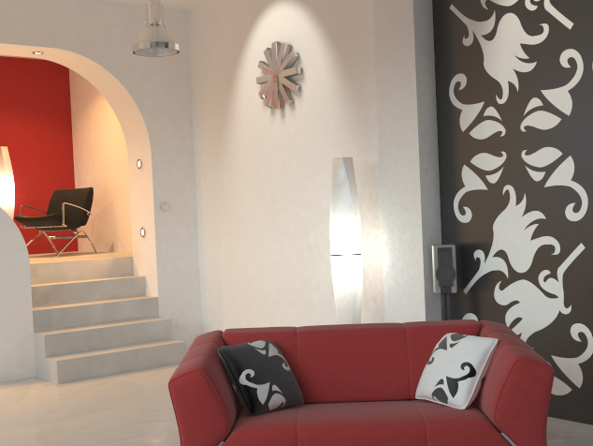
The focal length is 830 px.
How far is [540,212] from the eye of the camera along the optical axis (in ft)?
17.6

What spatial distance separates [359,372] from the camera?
175 inches

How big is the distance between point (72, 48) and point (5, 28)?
2.11 feet

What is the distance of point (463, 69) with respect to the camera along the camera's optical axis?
5.80m

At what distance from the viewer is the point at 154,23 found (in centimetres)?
650

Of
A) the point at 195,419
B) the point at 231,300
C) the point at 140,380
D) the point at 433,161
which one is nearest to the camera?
the point at 195,419

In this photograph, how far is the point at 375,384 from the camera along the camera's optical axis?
4.42 meters

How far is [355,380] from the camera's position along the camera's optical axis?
14.5 ft

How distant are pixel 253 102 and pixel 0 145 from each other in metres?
4.19

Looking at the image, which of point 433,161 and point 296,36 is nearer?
point 433,161

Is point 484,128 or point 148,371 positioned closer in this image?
point 484,128

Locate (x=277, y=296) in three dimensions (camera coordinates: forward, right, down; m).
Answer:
(7.57, -0.18, 0.67)

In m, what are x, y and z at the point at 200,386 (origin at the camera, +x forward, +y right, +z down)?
(3.83, -0.45, 0.76)

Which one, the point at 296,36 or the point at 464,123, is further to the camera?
the point at 296,36

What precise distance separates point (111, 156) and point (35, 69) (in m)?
1.70

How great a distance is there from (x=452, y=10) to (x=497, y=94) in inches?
28.4

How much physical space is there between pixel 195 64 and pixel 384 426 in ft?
18.0

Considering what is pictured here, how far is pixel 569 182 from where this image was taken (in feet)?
17.0

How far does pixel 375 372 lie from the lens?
4.44 meters

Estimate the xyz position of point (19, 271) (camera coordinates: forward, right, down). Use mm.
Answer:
(7394, -2497, 434)

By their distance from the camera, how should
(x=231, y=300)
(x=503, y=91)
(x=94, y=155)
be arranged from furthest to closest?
(x=94, y=155) → (x=231, y=300) → (x=503, y=91)

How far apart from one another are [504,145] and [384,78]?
1070 mm

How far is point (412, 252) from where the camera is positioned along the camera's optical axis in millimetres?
5966
